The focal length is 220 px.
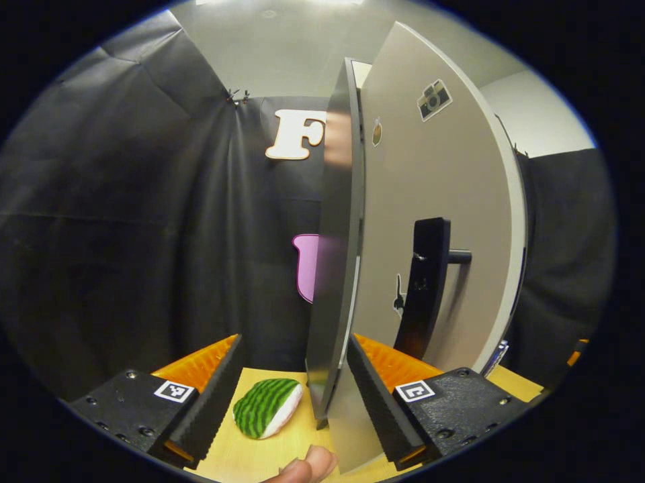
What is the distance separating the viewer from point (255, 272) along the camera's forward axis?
79.3 cm

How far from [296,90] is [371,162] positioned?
0.963m

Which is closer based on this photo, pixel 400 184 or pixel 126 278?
pixel 400 184

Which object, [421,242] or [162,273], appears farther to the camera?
[162,273]

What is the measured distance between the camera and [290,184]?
801 millimetres

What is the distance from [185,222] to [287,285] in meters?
0.462

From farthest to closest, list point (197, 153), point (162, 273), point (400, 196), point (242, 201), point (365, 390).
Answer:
point (242, 201)
point (197, 153)
point (162, 273)
point (400, 196)
point (365, 390)

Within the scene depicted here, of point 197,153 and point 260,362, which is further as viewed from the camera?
point 260,362

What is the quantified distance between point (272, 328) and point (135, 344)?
0.577m

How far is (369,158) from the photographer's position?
0.301 meters

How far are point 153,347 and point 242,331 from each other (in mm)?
460

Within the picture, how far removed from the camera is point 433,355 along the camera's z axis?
0.124m

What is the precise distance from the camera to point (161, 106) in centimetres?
30.2

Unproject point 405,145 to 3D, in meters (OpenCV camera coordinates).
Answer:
(0.093, -0.117, 0.200)

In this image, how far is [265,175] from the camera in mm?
794

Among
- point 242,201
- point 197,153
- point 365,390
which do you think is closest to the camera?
point 365,390

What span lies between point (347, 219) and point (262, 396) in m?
0.510

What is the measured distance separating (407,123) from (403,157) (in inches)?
1.83

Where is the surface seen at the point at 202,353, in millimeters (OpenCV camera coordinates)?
(-68, 76, 95)

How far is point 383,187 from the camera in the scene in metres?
0.257

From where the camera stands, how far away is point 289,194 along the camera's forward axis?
80.3 centimetres

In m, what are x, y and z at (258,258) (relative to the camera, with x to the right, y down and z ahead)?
(-0.245, 0.075, 0.795)

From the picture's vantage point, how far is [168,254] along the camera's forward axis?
45.5 centimetres
